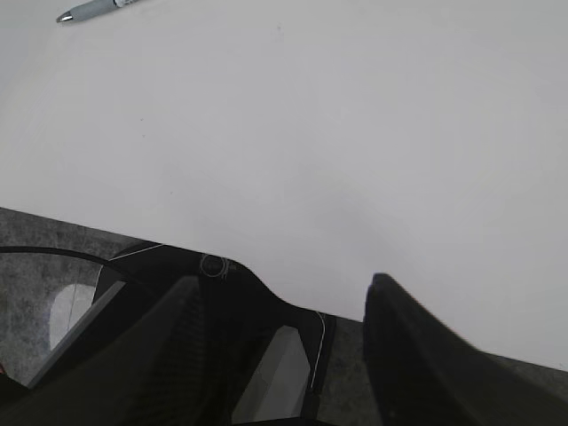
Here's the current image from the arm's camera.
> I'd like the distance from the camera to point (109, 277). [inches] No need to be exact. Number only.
41
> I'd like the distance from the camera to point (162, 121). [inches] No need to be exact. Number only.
14
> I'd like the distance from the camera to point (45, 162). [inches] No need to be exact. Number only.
15
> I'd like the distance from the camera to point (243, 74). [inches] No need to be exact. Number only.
14
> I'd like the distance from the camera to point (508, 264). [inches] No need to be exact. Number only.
13
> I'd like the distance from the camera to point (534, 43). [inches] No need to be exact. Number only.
13
